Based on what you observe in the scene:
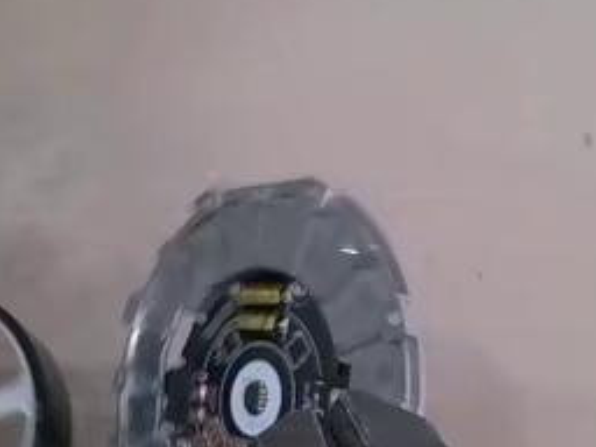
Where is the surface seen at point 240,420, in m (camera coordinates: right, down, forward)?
(-0.011, 0.038, 0.177)

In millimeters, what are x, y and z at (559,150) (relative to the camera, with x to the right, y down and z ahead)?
(95, -26, 352)

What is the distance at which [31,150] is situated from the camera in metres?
0.439

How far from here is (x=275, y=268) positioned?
0.178 metres

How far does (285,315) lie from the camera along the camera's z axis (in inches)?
6.90

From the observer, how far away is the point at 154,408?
7.45 inches

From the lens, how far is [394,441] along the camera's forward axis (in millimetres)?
80

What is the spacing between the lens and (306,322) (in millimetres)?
172

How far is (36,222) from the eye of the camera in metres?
0.384

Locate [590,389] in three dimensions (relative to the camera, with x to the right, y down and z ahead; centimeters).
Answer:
(8.0, 4.6, 25.5)

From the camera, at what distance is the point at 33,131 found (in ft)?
1.492

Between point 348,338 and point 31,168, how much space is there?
0.963 feet

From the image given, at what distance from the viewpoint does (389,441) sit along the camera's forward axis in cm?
8.0
